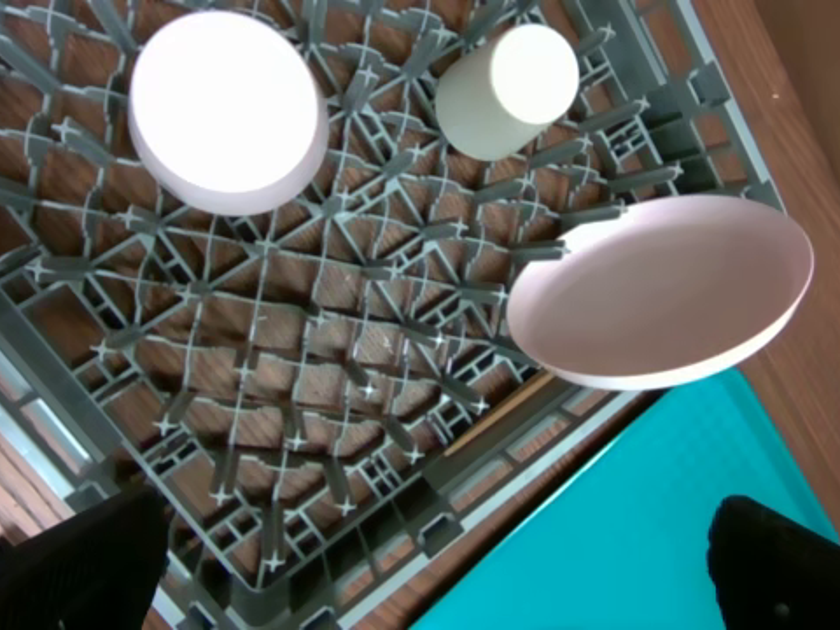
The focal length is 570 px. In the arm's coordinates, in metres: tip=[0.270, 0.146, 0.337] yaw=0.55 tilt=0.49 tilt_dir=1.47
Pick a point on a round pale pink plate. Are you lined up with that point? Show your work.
Round pale pink plate: pixel (671, 294)
Where the gripper would land: (295, 330)
Gap right in the image ≈ 0.224 m
Gap up in the image ≈ 0.030 m
Image right, in the arm's axes = (cos(yaw), sin(yaw)) = (cos(0.55), sin(0.55)) = (0.853, 0.523)
Image up, in the arm's axes = (-sin(yaw), cos(yaw)) = (-0.523, 0.853)
Move = gap right · image right + gap up · image up = 0.224 · (0.853, 0.523) + 0.030 · (-0.523, 0.853) = (0.175, 0.143) m
Target = tip + move = (0.270, 0.146) + (0.175, 0.143) = (0.445, 0.289) m
Length of the move = √(0.175² + 0.143²) = 0.226 m
Lined up (within 0.02 m)? 0.226 ≥ 0.02, so no
